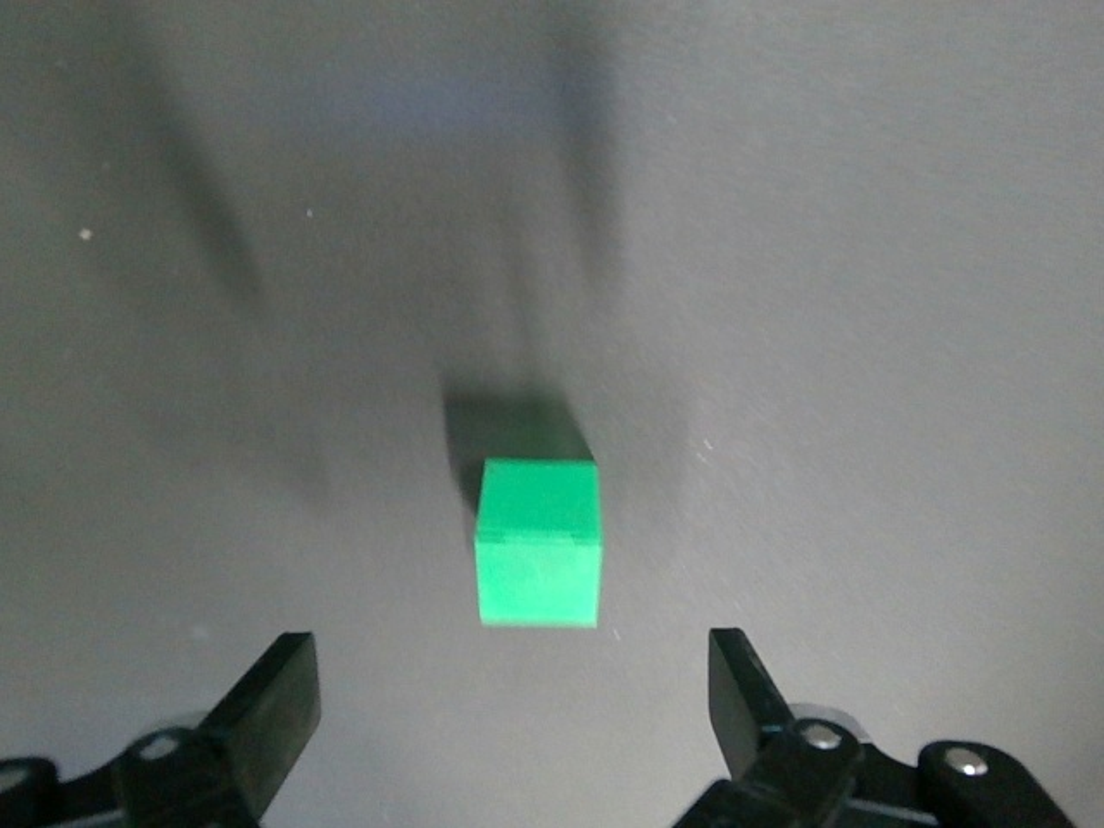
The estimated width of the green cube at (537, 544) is 3.4 centimeters.
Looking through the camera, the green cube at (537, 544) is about 18.2 centimeters away.
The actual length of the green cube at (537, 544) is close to 5.0 centimeters.
